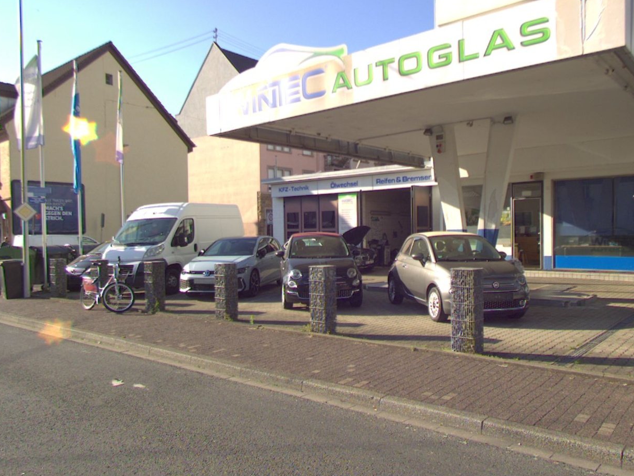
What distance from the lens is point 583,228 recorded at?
1578 centimetres

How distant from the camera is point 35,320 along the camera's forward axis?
1038 cm

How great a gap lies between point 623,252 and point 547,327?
9148 millimetres

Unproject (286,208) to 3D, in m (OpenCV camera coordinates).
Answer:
(-1.47, -1.38, 24.98)

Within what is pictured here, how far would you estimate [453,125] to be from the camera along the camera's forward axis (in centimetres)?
1240

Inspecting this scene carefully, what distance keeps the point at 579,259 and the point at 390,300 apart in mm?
8126

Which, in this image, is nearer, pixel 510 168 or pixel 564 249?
pixel 510 168

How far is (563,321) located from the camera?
8357 millimetres

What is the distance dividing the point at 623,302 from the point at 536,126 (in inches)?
180

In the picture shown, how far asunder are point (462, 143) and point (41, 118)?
1278 cm

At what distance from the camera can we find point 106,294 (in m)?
11.0

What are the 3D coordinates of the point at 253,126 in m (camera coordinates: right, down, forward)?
(-1.26, -2.15, 10.34)

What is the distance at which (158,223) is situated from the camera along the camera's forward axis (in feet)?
50.1

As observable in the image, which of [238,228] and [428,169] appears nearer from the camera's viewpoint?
[238,228]

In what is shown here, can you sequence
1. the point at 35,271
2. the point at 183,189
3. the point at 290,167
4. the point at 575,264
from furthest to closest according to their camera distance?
the point at 290,167
the point at 183,189
the point at 35,271
the point at 575,264

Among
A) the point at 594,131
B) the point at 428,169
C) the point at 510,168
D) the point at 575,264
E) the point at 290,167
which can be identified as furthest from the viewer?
the point at 290,167

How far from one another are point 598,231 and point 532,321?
8.72 m

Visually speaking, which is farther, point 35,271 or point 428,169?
point 428,169

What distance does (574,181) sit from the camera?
1592 cm

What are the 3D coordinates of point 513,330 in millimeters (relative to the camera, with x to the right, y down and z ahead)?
(2969, 1355, 7788)

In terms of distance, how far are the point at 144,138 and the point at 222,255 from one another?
22102mm

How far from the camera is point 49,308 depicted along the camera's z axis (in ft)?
40.8

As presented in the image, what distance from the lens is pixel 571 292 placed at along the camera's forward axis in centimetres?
1125
